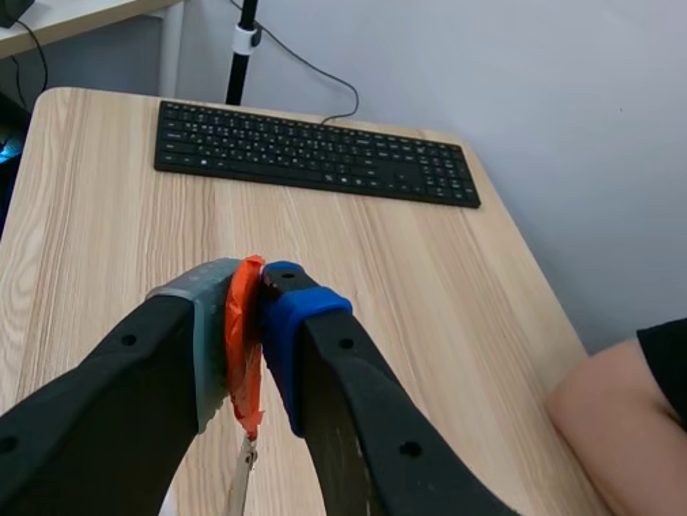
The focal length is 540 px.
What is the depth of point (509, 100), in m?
0.727
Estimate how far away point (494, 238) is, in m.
0.662
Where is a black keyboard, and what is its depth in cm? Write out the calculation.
Location: (229, 143)
Edge pixels: (157, 135), (469, 172)
Span in the image = sqrt((469 - 157)^2 + (172 - 135)^2) = 314 px
Real span ≈ 40.5 cm
Depth = focal length * real span / span in the image = 540 * 40.5 / 314 = 69.6 cm
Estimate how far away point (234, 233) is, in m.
0.563
